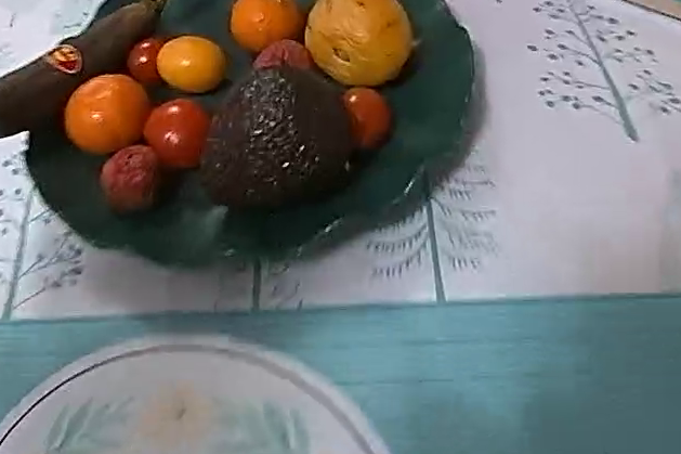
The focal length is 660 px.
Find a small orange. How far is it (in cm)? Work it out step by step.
Location: (109, 109)
Endpoints: (66, 133), (148, 93)
Apparent size = √((148 - 66)² + (133 - 93)²) = 91 px
Actual size ≈ 4.7 cm
Depth = focal length · actual size / apparent size = 660 · 4.7 / 91 = 34.1 cm
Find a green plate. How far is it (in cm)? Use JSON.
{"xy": [428, 100], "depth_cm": 30.8}
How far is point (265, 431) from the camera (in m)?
0.26
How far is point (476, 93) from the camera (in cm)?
32.4
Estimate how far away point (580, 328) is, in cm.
25.6
